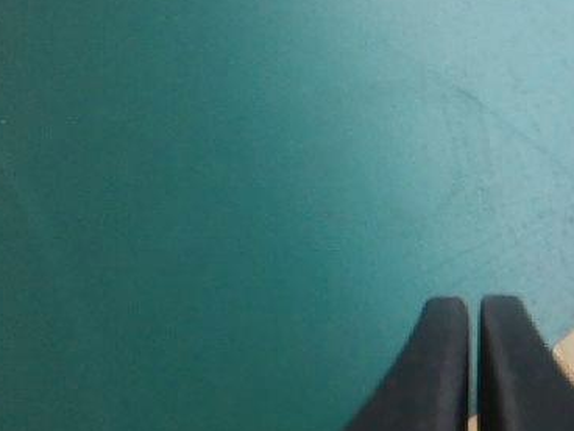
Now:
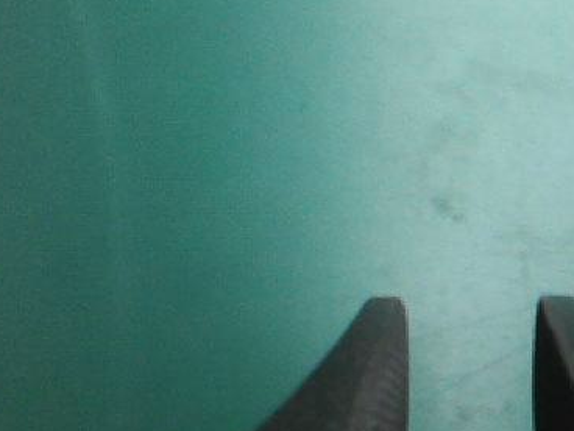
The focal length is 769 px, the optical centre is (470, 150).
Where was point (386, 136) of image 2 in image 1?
[264, 176]
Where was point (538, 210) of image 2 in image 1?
[408, 194]
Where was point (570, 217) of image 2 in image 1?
[437, 192]
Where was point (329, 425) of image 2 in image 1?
on the gripper
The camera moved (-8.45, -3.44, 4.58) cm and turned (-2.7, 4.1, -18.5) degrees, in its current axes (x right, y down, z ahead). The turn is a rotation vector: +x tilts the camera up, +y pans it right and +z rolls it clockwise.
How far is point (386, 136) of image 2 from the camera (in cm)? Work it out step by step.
Same point in image 1: (264, 176)
Lens distortion: small
With the camera's turn undone = (264, 176) rotated by (2.7, -4.1, 18.5) degrees = (213, 63)
Parallax in x = 213 − 386 = -173 px
Pixels from centre = 213 − 470 = -257 px
Depth = (focal length × move right − pixels from centre × move ahead) ÷ parallax = (769 × (-8.45) − (-257) × 4.58) ÷ (-173) = (-6498.05 − (-1177.06)) ÷ (-173) = -5320.99 ÷ (-173) = 30.8 cm
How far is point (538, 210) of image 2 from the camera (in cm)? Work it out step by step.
Same point in image 1: (408, 194)
Lens distortion: small
With the camera's turn undone = (408, 194) rotated by (2.7, -4.1, 18.5) degrees = (348, 128)
Parallax in x = 348 − 538 = -190 px
Pixels from centre = 348 − 470 = -122 px
Depth = (focal length × move right − pixels from centre × move ahead) ÷ parallax = (769 × (-8.45) − (-122) × 4.58) ÷ (-190) = (-6498.05 − (-558.76)) ÷ (-190) = -5939.29 ÷ (-190) = 31.3 cm
